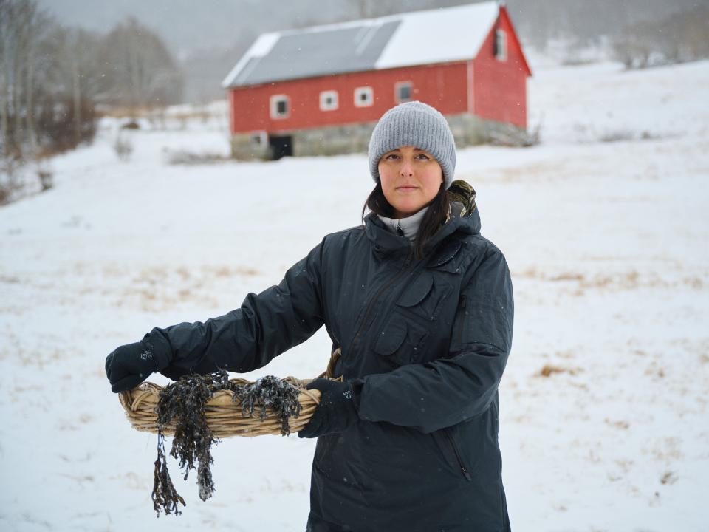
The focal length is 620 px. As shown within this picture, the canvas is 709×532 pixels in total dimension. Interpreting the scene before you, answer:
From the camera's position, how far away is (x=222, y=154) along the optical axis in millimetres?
34312

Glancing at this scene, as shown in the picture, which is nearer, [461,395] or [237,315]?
[461,395]

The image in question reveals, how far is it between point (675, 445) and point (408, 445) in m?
3.94

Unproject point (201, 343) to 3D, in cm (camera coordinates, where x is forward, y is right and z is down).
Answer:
(231, -57, 29)

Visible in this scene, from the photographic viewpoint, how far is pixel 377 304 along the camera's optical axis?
2.15 metres

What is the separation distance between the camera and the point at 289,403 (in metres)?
2.01

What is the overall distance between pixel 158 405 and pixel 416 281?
975 millimetres

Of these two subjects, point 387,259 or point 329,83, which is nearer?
point 387,259

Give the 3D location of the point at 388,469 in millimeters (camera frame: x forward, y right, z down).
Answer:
(2070, 115, 684)

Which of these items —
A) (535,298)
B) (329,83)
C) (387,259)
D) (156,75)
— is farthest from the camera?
(156,75)

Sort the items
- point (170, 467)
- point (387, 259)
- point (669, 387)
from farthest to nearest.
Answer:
1. point (669, 387)
2. point (170, 467)
3. point (387, 259)

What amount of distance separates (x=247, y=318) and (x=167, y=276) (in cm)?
1097

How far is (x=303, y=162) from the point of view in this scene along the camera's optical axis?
29094 millimetres

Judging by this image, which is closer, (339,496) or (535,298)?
(339,496)

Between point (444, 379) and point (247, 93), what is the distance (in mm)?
33269

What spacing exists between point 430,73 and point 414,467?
2871 cm

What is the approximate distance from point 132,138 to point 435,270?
4138 cm

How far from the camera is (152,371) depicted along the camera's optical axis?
85.9 inches

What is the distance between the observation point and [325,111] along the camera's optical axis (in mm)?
31625

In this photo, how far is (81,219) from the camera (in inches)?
863

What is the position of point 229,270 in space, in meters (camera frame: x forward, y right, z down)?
(13.08, -2.66, 0.09)

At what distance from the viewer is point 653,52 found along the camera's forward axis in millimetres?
52250

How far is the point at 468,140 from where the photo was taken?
28422mm
